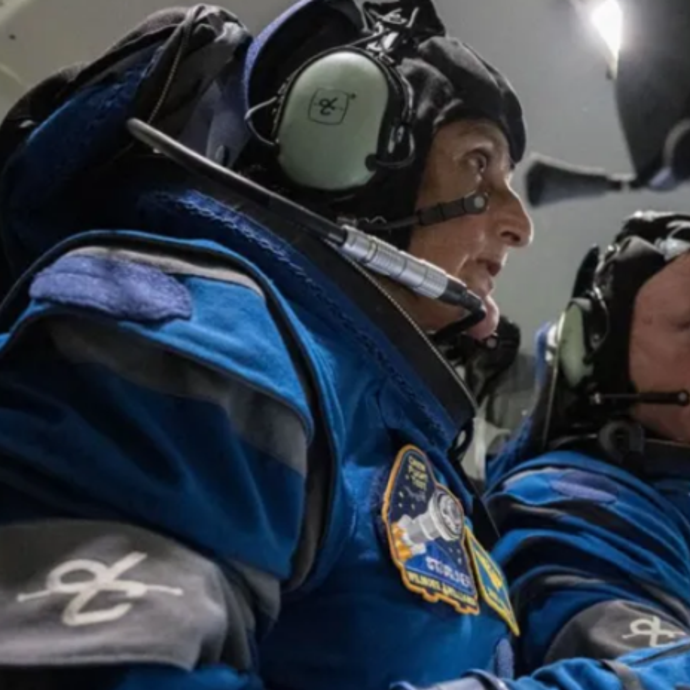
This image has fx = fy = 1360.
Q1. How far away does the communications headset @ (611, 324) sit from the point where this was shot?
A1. ~140.1 cm.

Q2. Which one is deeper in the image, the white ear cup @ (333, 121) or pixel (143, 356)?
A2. The white ear cup @ (333, 121).

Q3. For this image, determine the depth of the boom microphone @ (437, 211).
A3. ~98.6 cm.

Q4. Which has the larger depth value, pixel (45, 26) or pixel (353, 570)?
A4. Pixel (45, 26).

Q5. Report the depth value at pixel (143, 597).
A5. ~66.8 cm.

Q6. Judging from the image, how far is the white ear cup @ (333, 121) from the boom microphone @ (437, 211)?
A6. ~10.6 cm.

